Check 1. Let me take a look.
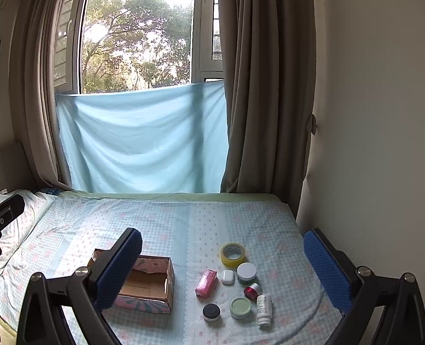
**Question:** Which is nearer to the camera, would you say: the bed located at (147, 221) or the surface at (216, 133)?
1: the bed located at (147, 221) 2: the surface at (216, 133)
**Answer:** 1

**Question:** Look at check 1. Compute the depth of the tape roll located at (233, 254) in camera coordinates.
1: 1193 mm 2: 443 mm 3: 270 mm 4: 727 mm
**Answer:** 4

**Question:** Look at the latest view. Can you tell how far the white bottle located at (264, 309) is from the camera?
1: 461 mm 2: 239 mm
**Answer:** 1

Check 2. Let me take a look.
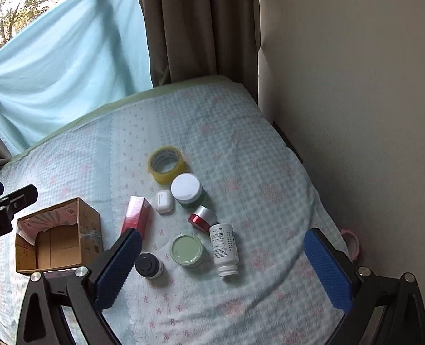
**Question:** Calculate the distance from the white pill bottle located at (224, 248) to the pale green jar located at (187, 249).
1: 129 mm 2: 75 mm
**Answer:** 2

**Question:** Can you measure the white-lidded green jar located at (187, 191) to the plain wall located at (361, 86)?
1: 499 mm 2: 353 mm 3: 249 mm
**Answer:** 1

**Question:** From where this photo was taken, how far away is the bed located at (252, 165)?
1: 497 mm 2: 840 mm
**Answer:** 1

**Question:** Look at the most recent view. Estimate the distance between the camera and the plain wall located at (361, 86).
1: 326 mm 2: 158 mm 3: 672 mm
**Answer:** 1

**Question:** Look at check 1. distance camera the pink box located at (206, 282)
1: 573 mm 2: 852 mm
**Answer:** 1

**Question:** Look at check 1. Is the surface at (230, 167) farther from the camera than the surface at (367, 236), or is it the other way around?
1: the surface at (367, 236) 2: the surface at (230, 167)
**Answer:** 2

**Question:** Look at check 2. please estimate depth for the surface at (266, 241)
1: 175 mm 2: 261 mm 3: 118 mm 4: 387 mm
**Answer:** 4

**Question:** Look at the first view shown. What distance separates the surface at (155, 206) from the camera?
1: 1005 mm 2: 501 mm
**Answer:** 1

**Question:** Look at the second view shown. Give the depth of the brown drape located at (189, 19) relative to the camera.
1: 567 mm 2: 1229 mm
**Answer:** 1

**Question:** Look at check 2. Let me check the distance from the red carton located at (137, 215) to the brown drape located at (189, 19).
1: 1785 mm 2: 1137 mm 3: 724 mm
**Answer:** 3

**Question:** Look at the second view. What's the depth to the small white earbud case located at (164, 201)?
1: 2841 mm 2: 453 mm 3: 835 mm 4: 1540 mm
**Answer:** 2

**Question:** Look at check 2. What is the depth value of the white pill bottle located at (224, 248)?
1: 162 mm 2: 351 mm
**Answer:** 2

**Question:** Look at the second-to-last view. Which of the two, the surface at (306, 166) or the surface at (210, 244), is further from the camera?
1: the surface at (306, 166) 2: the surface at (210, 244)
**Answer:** 1

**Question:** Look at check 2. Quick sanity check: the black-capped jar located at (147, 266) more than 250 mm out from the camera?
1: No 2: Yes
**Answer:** 2

